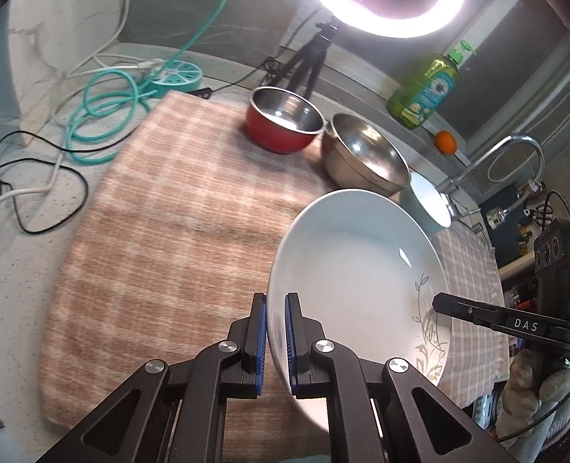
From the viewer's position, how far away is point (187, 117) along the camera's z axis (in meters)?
0.285

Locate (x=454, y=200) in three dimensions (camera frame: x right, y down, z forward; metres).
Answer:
(0.572, -0.107, 0.654)

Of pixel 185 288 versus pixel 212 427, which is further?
pixel 185 288

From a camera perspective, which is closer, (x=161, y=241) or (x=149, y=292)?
(x=149, y=292)

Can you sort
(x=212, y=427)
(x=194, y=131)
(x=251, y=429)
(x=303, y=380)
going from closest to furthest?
(x=212, y=427)
(x=303, y=380)
(x=251, y=429)
(x=194, y=131)

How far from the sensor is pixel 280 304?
0.126m

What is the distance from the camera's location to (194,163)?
0.835ft

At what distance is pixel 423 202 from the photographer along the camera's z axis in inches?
14.98

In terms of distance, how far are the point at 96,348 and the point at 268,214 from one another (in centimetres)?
21.9

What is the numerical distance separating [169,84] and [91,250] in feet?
1.000

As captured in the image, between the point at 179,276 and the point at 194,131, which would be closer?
the point at 179,276

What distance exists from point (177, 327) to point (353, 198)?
17.5 centimetres

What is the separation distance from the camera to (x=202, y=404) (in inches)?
1.92

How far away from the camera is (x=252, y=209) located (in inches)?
10.06

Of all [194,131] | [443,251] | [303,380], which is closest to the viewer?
[303,380]

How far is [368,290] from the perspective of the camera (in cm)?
17.6

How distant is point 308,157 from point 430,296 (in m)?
0.251

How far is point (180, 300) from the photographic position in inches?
7.36

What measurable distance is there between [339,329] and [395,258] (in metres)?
0.087

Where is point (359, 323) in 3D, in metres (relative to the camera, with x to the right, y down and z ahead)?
(0.055, 0.068, 0.162)

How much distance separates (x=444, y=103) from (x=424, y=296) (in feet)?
2.315

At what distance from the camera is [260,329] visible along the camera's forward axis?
89mm

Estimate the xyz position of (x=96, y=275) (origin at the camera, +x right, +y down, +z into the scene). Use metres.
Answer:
(-0.165, 0.037, 0.160)
